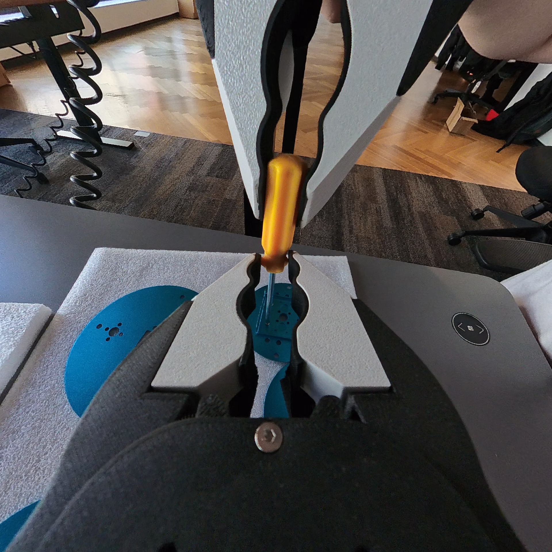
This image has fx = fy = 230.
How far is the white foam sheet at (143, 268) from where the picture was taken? About 9.5 inches
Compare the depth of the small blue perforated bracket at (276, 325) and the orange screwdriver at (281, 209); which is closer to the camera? The orange screwdriver
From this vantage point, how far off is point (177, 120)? About 81.2 inches
